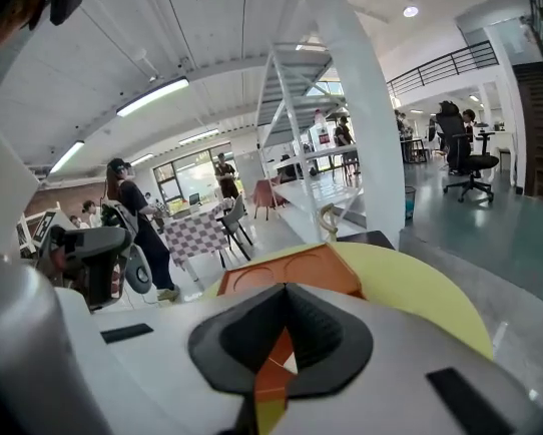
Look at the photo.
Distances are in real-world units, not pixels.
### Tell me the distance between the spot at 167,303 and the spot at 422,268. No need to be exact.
2.30 m

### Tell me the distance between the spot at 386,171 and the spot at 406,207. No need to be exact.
0.53 m

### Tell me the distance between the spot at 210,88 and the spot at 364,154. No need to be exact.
3.26 m

